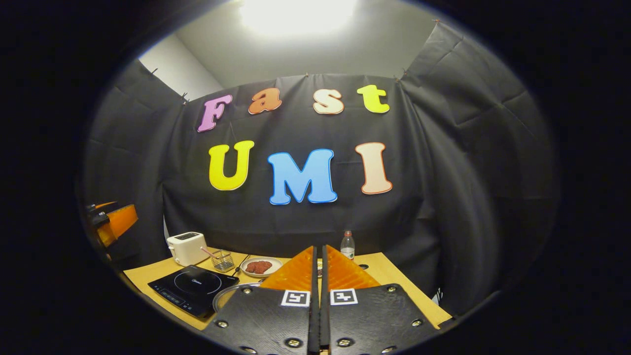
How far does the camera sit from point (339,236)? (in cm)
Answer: 75.1 cm.
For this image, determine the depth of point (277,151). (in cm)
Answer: 84.5 cm.
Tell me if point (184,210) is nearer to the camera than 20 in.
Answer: No.
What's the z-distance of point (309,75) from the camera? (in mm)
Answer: 951 mm.
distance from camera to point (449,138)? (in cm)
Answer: 57.9 cm.
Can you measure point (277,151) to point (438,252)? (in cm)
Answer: 109.3 cm.
